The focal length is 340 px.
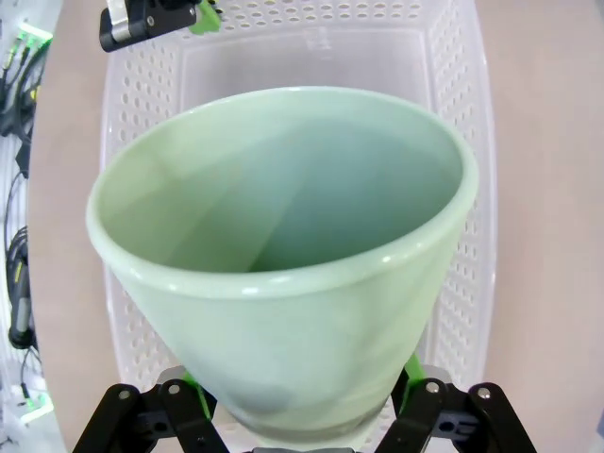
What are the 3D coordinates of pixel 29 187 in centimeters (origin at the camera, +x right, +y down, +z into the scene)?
(-29.9, -5.6, 28.4)

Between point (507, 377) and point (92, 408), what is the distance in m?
0.397

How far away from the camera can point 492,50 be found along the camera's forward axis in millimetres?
204

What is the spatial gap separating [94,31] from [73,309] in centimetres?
28.6

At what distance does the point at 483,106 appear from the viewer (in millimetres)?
138

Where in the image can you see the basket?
(480, 156)

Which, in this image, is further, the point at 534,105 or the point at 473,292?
the point at 534,105

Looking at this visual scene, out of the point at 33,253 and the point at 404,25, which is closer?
the point at 404,25

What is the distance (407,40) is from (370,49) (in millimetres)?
30

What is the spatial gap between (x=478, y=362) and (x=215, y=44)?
284mm

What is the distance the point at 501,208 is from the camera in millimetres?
211

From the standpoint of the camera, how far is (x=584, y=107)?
192 mm

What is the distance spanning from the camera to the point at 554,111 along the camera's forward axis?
0.198 metres

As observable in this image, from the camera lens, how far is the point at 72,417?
0.294 meters

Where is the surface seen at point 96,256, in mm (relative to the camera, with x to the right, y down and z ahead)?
(-187, 16, 269)

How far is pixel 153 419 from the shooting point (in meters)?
0.086

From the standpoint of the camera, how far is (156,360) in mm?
217

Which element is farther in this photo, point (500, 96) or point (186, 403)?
point (500, 96)
